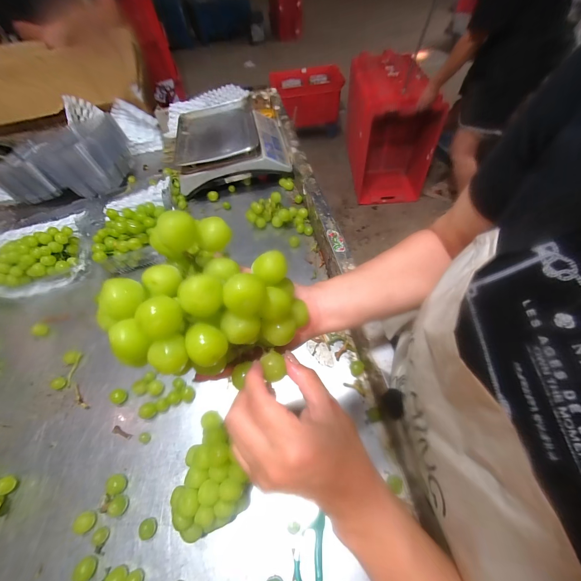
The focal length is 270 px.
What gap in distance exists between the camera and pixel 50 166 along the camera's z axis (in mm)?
760

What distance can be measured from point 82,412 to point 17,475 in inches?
4.42

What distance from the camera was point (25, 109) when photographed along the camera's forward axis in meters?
0.938

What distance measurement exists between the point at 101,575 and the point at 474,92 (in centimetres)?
185.8

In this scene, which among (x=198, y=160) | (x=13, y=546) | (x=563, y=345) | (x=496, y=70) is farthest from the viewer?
(x=496, y=70)

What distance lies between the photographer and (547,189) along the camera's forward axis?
0.520ft

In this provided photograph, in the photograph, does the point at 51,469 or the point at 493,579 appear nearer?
the point at 493,579

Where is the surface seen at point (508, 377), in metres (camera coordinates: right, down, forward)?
(0.132, 0.053, 0.164)

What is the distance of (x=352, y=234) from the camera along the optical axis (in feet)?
6.139

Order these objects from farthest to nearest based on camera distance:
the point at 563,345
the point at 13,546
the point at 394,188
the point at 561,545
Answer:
the point at 394,188
the point at 13,546
the point at 563,345
the point at 561,545

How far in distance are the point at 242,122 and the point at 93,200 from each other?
507mm

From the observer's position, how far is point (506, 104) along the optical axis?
1.224m

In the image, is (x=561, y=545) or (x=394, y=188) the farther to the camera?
(x=394, y=188)

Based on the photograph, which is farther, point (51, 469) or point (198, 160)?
point (198, 160)

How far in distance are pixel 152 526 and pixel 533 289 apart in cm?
53.1

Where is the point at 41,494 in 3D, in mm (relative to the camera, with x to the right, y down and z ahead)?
(-386, 315, 418)

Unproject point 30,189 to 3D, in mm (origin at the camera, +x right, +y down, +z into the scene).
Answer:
(-775, -302, 806)

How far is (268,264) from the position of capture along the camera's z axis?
0.204 metres

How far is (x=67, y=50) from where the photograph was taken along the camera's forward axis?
46.02 inches

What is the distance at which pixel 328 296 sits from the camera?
27.6 centimetres

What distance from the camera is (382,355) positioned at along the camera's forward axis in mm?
417

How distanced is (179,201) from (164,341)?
0.739m
